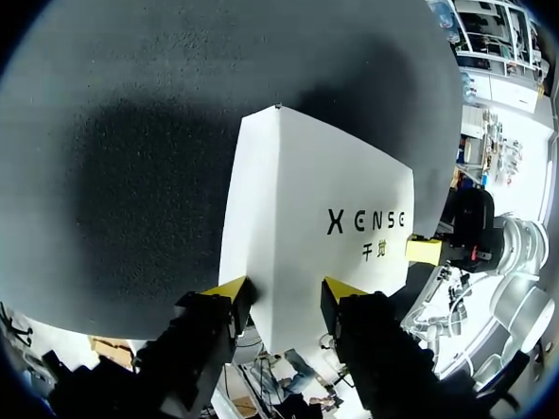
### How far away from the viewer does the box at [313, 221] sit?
11.2 cm

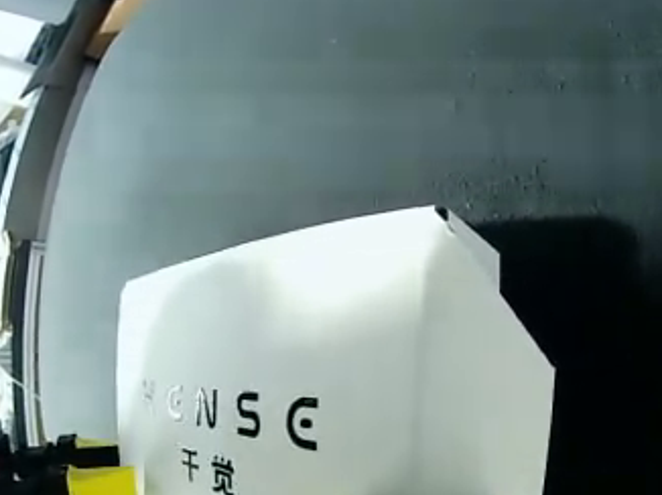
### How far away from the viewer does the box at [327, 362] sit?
10.8 cm

